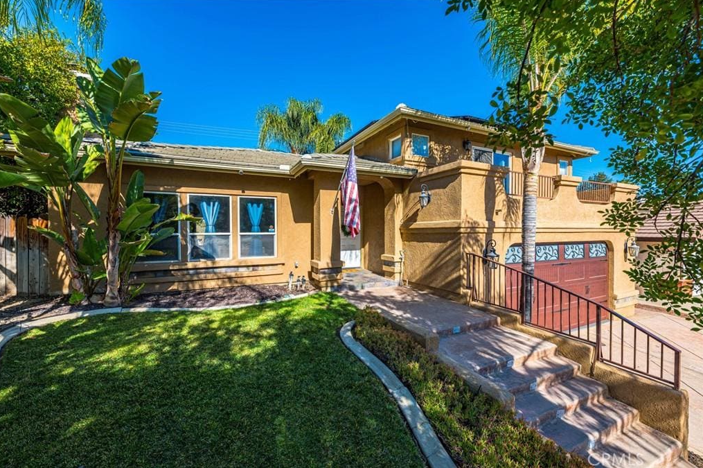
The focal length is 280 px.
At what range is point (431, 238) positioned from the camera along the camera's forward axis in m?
8.79

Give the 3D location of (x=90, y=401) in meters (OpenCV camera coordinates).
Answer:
(-3.14, 2.00, 3.33)

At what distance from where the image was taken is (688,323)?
1136cm

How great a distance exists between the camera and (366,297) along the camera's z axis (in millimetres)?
8014

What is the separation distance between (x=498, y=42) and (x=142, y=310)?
11.0 meters

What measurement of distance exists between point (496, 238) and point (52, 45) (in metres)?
15.8

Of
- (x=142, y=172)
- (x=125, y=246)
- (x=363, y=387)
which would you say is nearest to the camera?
(x=363, y=387)

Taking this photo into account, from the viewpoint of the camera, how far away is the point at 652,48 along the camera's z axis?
3289 millimetres

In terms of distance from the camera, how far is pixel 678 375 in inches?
177

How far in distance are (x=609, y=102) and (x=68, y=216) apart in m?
10.7

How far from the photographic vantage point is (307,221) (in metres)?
9.68

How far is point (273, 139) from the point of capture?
24.3 meters

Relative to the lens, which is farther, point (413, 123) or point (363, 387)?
point (413, 123)

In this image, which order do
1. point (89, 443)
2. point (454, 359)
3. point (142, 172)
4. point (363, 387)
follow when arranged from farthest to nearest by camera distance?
1. point (142, 172)
2. point (454, 359)
3. point (363, 387)
4. point (89, 443)

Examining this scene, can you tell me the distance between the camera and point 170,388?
362 centimetres

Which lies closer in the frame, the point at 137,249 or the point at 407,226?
the point at 137,249

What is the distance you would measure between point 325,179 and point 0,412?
722 cm

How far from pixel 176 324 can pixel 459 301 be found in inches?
268

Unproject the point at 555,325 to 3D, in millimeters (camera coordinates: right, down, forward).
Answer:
(7390, 3299, 10032)

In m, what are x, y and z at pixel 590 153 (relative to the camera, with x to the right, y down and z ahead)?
(12.61, -4.25, 14.61)

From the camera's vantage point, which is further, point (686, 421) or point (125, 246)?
point (125, 246)

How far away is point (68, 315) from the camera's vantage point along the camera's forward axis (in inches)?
220

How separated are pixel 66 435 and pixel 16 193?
9.47 meters
